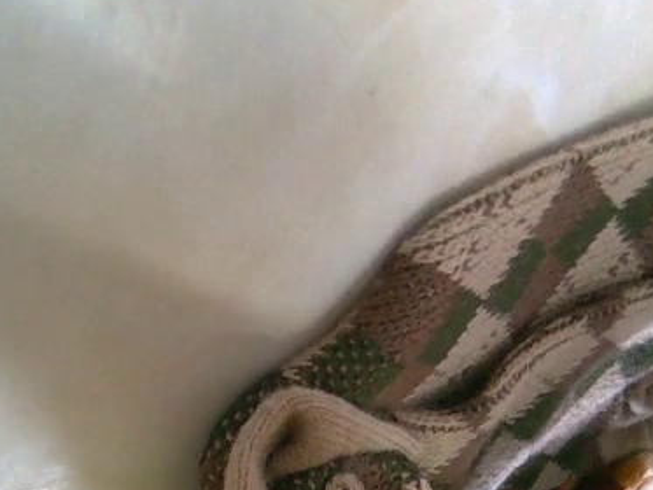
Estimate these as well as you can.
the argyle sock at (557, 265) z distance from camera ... 10.7cm
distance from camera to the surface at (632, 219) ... 11.2cm
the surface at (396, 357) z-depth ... 9.2cm
